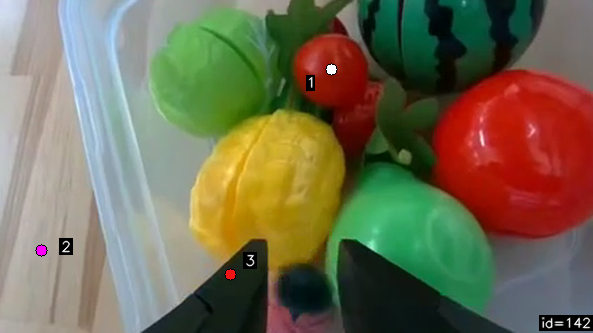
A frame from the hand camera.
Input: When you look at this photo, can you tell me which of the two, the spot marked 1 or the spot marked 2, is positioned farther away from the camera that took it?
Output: spot marked 2
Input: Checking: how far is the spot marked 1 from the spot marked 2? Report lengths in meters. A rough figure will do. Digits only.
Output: 0.14
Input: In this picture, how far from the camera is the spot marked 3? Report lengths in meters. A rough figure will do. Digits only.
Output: 0.08
